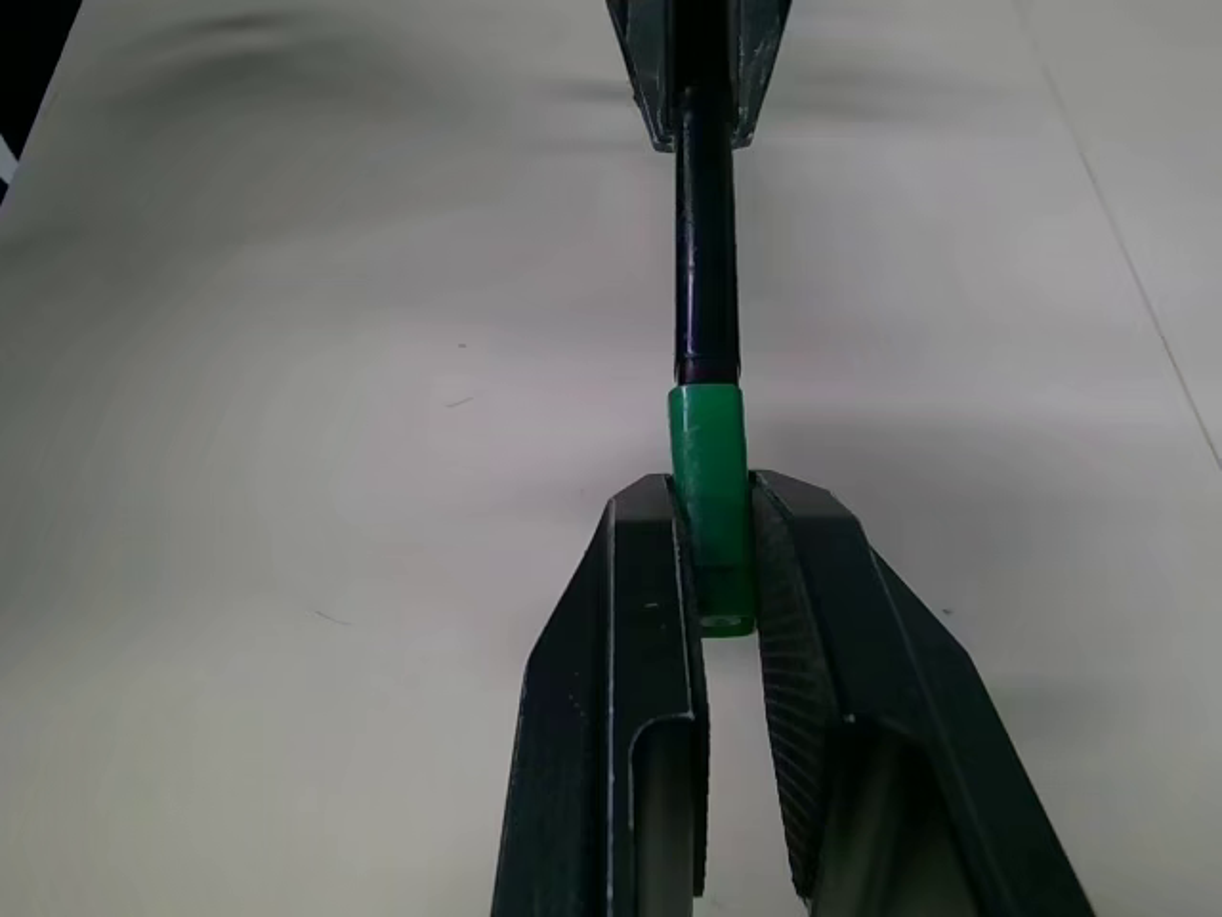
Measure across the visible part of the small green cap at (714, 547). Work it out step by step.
Physical size: about 3.2 cm
Edges: (705, 385), (719, 637)
Size in pixels = sqrt((719 - 705)^2 + (637 - 385)^2) = 252 px
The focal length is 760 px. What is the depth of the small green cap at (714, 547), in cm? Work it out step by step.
Depth = focal length * physical size / size in pixels = 760 * 3.2 / 252 = 9.7 cm
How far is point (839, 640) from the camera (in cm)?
6.4
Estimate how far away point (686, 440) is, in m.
0.097
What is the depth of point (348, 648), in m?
0.184
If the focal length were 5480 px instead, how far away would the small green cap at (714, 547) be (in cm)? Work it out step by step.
Depth = focal length * physical size / size in pixels = 5480 * 3.2 / 252 = 69.6 cm
